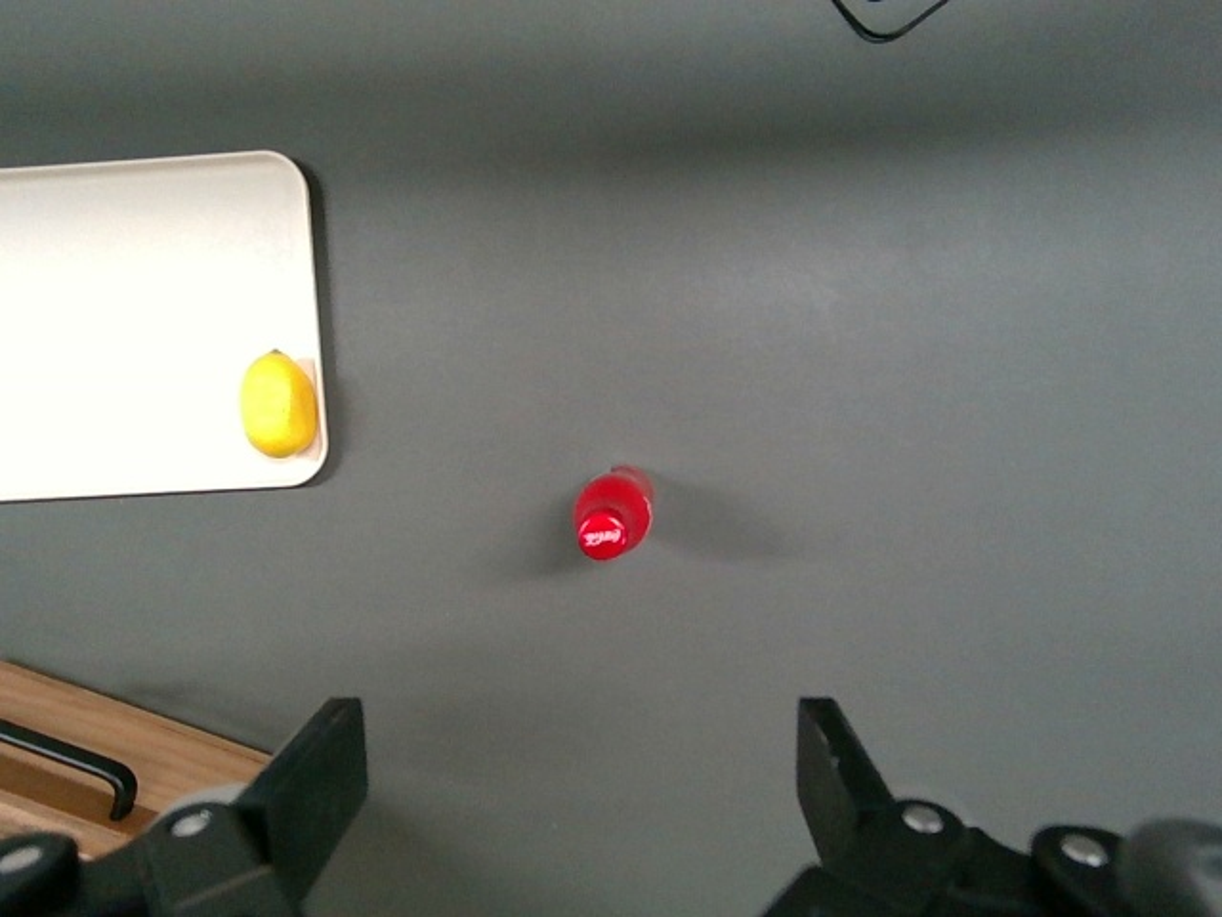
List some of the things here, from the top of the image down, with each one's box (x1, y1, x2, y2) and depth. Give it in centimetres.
- white tray: [0, 151, 327, 501]; 60.2 cm
- yellow lemon: [241, 350, 317, 458]; 56.3 cm
- red bottle: [573, 466, 653, 562]; 43.3 cm

